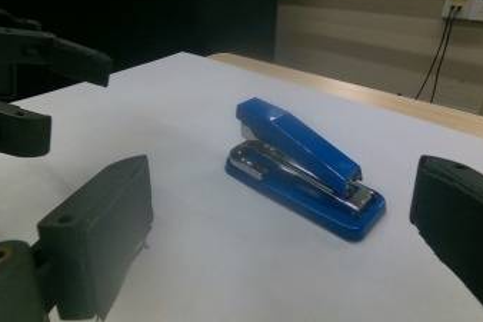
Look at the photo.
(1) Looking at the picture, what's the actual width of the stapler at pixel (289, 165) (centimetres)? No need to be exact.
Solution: About 6 cm, judging by the image.
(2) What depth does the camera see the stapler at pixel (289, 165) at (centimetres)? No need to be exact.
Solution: It's about 24 cm away.
